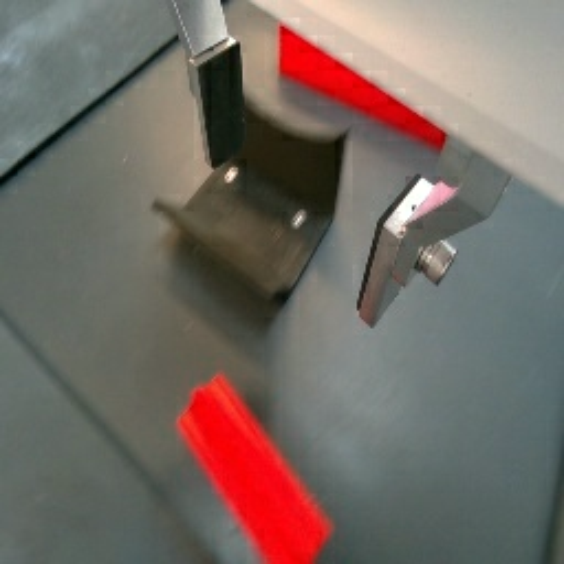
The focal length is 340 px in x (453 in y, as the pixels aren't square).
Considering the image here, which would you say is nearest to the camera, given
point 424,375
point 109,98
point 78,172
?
point 424,375

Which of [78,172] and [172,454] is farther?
[78,172]

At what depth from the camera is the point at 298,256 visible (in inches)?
11.54

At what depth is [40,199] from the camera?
0.332 meters

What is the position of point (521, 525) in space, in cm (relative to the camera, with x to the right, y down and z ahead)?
(15.3, 11.4, 21.2)

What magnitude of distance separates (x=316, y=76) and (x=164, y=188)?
0.197 m

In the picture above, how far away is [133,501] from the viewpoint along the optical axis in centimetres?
20.3

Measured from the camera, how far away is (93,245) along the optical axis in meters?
0.308

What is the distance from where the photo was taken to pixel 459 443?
234 millimetres

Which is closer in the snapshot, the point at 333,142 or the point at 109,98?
the point at 333,142

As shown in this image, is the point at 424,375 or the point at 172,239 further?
the point at 172,239

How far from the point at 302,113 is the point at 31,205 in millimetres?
285

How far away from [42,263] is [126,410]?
139 millimetres

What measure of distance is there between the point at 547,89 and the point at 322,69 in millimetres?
363

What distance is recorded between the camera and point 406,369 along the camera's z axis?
0.257m

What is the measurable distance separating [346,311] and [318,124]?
0.178 meters

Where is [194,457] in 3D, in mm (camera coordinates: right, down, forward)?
(-55, 89, 232)

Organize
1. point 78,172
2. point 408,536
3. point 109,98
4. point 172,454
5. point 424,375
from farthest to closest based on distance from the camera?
point 109,98, point 78,172, point 424,375, point 172,454, point 408,536

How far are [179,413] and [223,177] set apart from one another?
0.171 m

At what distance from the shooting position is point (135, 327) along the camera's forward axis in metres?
0.274

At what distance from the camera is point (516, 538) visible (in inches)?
8.26

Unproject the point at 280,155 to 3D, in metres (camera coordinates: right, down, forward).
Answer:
(0.005, -0.086, 0.310)

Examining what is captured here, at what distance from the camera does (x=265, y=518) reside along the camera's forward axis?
0.194m
